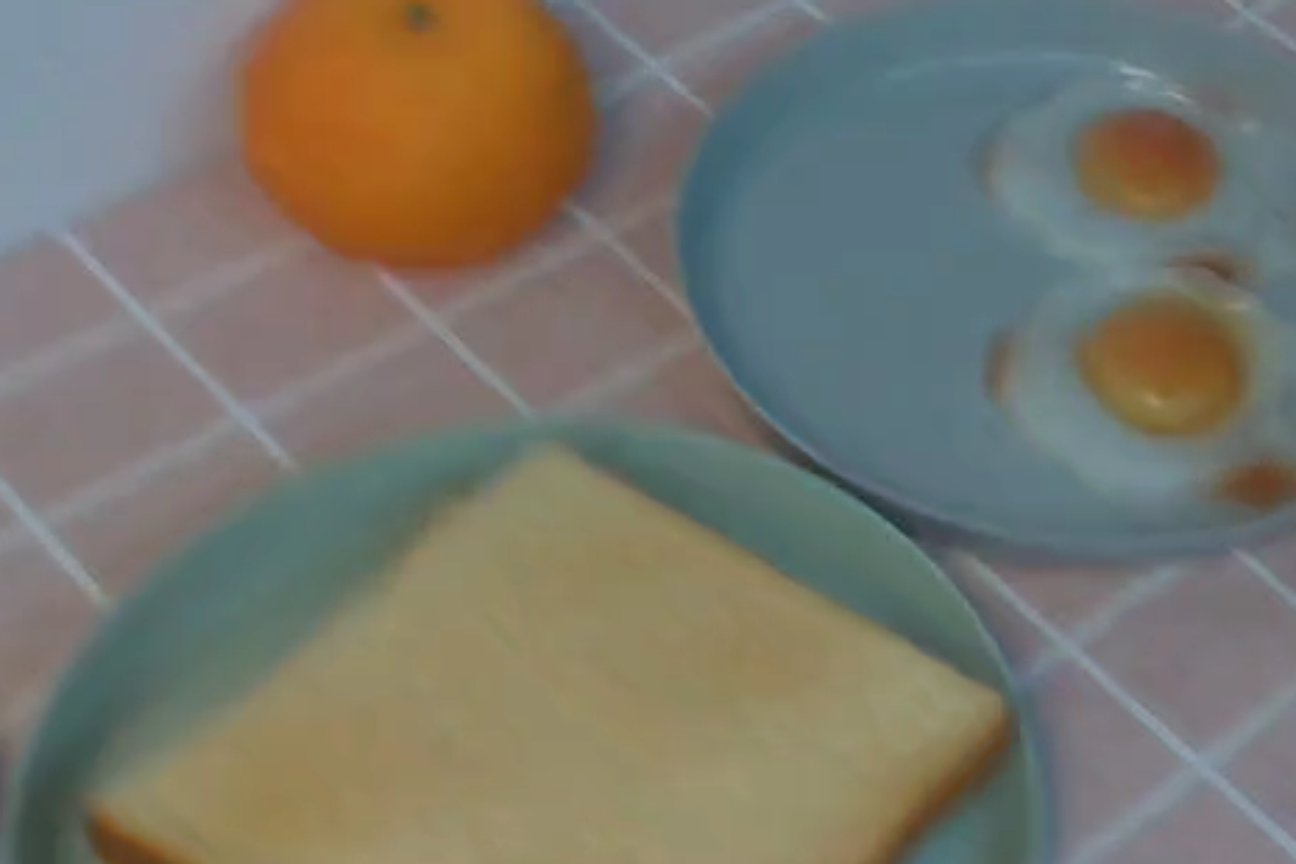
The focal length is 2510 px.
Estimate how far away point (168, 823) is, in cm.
45.0
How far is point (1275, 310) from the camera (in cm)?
66.4
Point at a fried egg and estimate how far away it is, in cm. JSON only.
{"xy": [1160, 383], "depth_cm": 63.2}
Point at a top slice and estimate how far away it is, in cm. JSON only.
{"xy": [553, 801], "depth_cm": 47.0}
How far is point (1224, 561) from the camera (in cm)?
61.4
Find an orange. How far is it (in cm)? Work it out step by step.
Location: (416, 96)
Edge pixels: (241, 107), (592, 107)
Span in the image = 592 − 241 = 351 px
Real span ≈ 8.3 cm
Depth = focal length × real span / span in the image = 2510 × 8.3 / 351 = 59.4 cm
